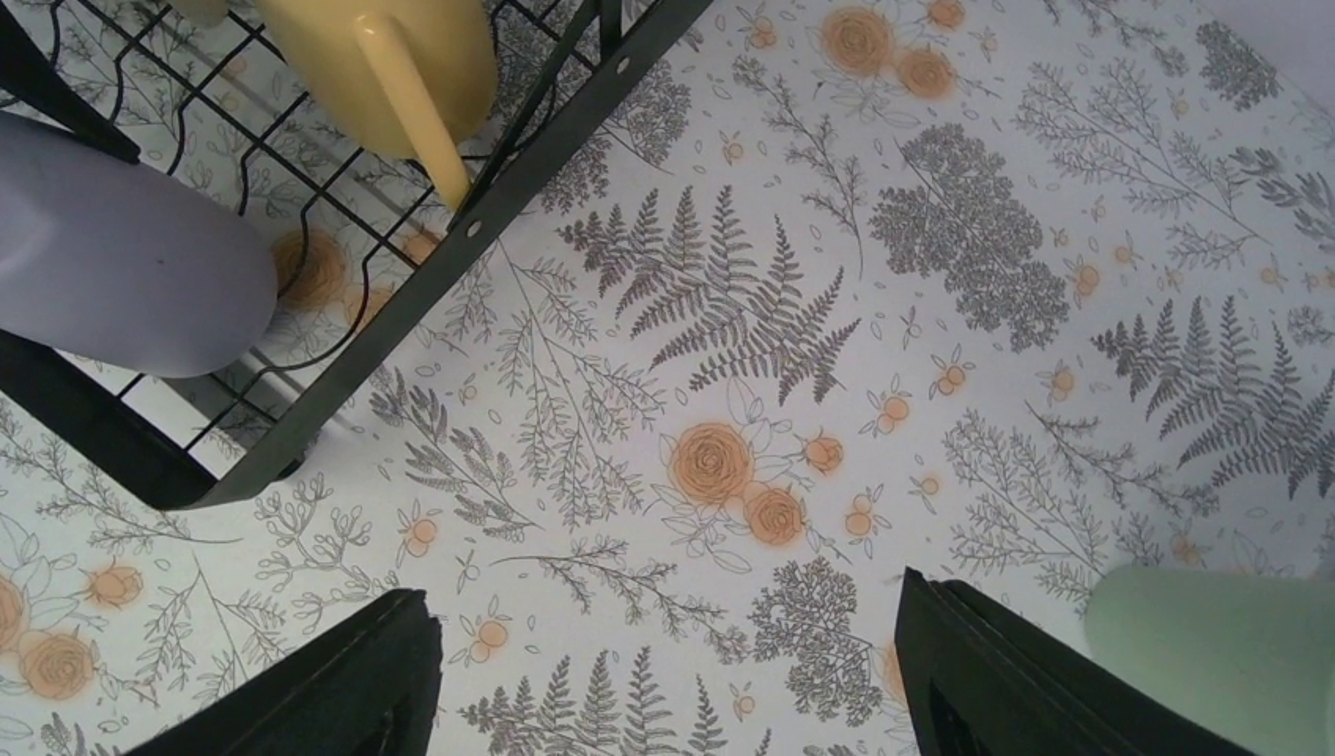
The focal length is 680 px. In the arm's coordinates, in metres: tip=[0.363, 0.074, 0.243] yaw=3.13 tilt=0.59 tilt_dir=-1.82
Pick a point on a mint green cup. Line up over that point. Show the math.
Mint green cup: pixel (1216, 638)
Spot straight below the gripper: (615, 518)
Offset right in the image ~ 0.236 m
Offset up in the image ~ -0.046 m
Image right, in the arm's axes = (cos(yaw), sin(yaw)) = (cos(3.13), sin(3.13)) = (-1.000, 0.012)
Image up, in the arm's axes = (-sin(yaw), cos(yaw)) = (-0.012, -1.000)
Move = offset right * image right + offset up * image up = 0.236 * (-1.000, 0.012) + (-0.046) * (-0.012, -1.000) = (-0.235, 0.049) m
Goal = tip + move = (0.363, 0.074) + (-0.235, 0.049) = (0.128, 0.123) m
Length of the move = sqrt((-0.235)**2 + 0.049**2) = 0.240 m
Already lined up (within 0.02 m)? 0.240 >= 0.02, so no
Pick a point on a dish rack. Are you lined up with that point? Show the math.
Dish rack: pixel (605, 54)
Spot straight below the gripper: (615, 518)
Offset right in the image ~ -0.007 m
Offset up in the image ~ 0.196 m
Image right, in the arm's axes = (cos(yaw), sin(yaw)) = (cos(3.13), sin(3.13)) = (-1.000, 0.012)
Image up, in the arm's axes = (-sin(yaw), cos(yaw)) = (-0.012, -1.000)
Move = offset right * image right + offset up * image up = -0.007 * (-1.000, 0.012) + 0.196 * (-0.012, -1.000) = (0.005, -0.196) m
Goal = tip + move = (0.363, 0.074) + (0.005, -0.196) = (0.368, -0.122) m
Length of the move = sqrt(0.005**2 + (-0.196)**2) = 0.196 m
Lined up (within 0.02 m)? 0.196 >= 0.02, so no
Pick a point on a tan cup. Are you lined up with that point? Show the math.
Tan cup: pixel (391, 59)
Spot straight below the gripper: (615, 518)
Offset right in the image ~ -0.079 m
Offset up in the image ~ 0.157 m
Image right, in the arm's axes = (cos(yaw), sin(yaw)) = (cos(3.13), sin(3.13)) = (-1.000, 0.012)
Image up, in the arm's axes = (-sin(yaw), cos(yaw)) = (-0.012, -1.000)
Move = offset right * image right + offset up * image up = -0.079 * (-1.000, 0.012) + 0.157 * (-0.012, -1.000) = (0.077, -0.158) m
Goal = tip + move = (0.363, 0.074) + (0.077, -0.158) = (0.440, -0.084) m
Length of the move = sqrt(0.077**2 + (-0.158)**2) = 0.176 m
Lined up (within 0.02 m)? 0.176 >= 0.02, so no
